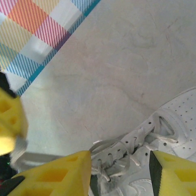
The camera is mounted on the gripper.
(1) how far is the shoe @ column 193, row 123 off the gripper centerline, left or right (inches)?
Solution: Right 3.5 inches
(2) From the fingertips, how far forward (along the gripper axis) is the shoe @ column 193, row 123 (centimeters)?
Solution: 9.2 centimeters
